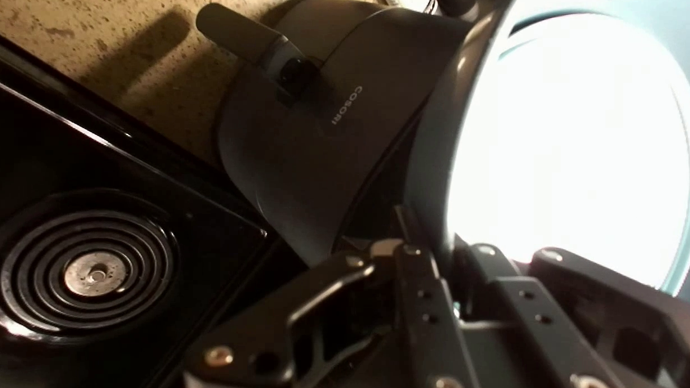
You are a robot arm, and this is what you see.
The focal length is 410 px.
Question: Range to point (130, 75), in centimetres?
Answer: 41.9

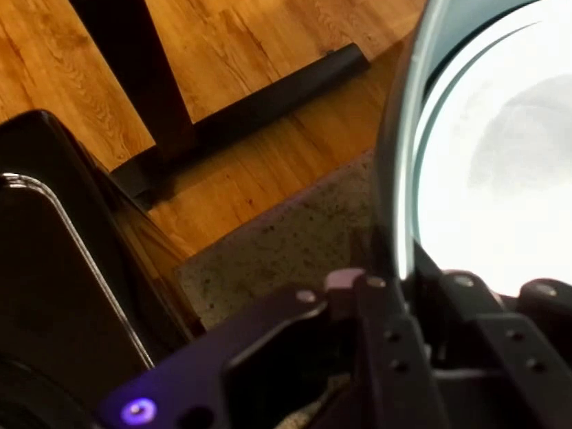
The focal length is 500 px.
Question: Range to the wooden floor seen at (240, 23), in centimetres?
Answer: 123.9

